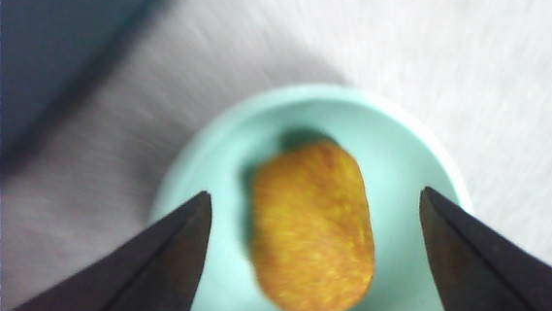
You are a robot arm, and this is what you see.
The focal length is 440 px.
<question>How far is the golden oval fruit near <312, 240> from the end of the gripper fingers? Round it. Reply in plain English.</question>
<answer>The golden oval fruit near <312, 240> is 5 centimeters away.</answer>
